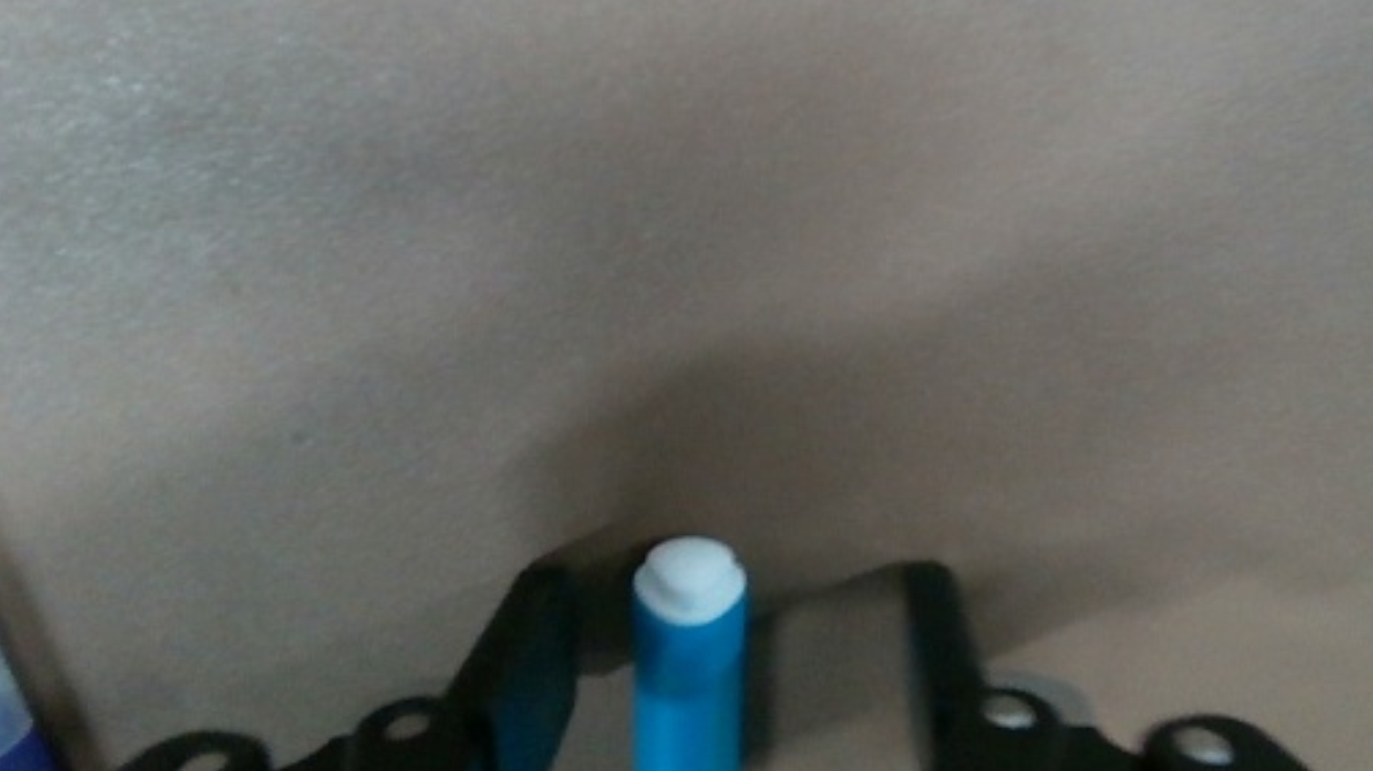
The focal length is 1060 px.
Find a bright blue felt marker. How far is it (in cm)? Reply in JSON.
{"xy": [687, 698], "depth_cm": 14.7}
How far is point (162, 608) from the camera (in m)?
0.16
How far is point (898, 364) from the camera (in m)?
0.15
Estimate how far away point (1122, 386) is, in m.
0.15
